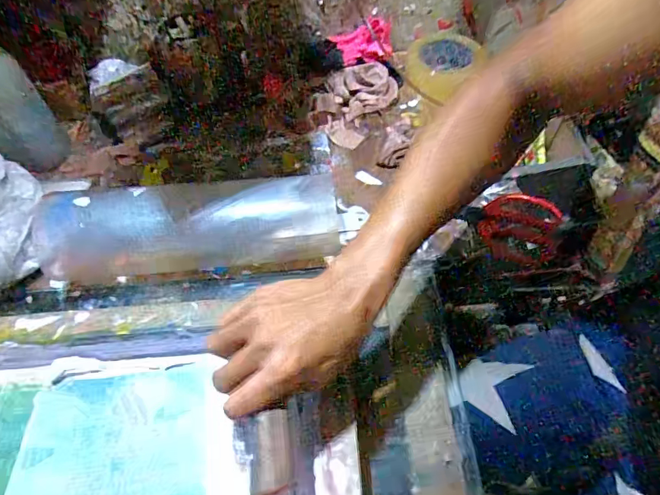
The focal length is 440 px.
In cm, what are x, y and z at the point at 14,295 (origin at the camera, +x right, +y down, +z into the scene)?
(-34.4, 5.3, 48.2)

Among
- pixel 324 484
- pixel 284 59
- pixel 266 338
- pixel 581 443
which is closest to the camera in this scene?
pixel 266 338

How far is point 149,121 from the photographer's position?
0.59m

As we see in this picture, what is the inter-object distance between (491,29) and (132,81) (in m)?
0.50

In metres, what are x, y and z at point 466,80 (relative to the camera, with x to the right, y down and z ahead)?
(0.188, -0.230, 0.608)

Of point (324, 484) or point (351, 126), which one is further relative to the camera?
point (351, 126)

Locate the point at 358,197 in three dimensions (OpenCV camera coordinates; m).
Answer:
(0.036, -0.063, 0.559)

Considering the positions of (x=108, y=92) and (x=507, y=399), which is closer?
(x=507, y=399)

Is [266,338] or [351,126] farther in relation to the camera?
[351,126]

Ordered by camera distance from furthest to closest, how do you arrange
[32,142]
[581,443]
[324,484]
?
[32,142]
[581,443]
[324,484]

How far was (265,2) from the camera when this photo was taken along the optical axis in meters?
0.63

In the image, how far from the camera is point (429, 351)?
0.47m

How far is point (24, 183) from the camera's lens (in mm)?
496

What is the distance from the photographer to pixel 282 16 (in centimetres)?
64.9

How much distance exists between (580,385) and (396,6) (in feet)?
1.88

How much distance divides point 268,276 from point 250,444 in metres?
0.20

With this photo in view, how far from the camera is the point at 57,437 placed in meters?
0.39

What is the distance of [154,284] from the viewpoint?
48.8 cm

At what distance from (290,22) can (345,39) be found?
0.299ft

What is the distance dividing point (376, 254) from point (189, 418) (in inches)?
8.93

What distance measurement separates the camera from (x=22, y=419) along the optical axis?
40.0 centimetres

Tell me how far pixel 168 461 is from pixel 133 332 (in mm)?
119

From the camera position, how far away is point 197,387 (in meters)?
0.41
